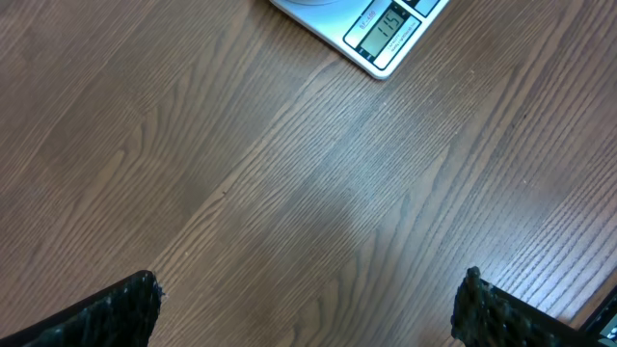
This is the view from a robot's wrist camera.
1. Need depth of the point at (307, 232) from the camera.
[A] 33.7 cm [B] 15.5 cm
[A]
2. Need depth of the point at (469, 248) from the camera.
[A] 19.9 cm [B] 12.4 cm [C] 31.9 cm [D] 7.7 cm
[C]
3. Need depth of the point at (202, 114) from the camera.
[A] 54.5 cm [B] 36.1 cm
[B]
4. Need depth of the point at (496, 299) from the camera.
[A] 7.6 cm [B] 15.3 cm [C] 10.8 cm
[A]
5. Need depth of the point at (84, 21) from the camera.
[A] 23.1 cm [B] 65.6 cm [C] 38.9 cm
[C]
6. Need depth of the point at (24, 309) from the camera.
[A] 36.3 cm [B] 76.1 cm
[A]
